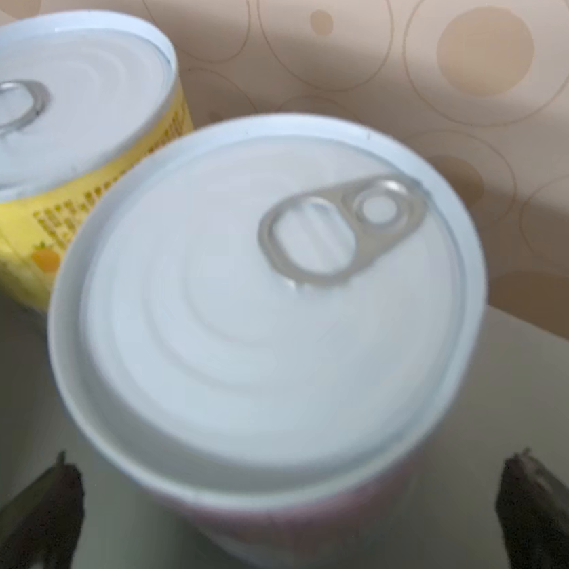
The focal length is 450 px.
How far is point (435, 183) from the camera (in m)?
0.090
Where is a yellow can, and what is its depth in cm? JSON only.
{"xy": [15, 128], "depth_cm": 11.1}
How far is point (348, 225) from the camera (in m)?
0.086
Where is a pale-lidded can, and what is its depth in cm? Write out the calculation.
Position in the image: (273, 283)
Opposite edges: (171, 507), (360, 125)
Apparent size = sqrt((360 - 171)^2 + (507 - 125)^2) = 426 px
True size ≈ 7.5 cm
Depth = focal length * true size / apparent size = 450 * 7.5 / 426 = 7.9 cm
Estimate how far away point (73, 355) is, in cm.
7.4
